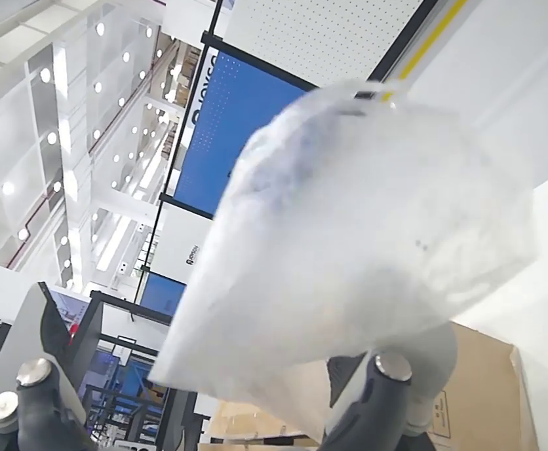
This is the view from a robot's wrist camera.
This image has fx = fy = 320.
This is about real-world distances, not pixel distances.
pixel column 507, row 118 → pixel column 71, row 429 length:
130.1 cm
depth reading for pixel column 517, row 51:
112.0 cm
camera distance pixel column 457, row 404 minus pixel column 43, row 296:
14.5 cm
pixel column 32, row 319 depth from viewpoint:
8.3 cm
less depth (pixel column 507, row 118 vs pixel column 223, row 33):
Pixel column 507, row 118
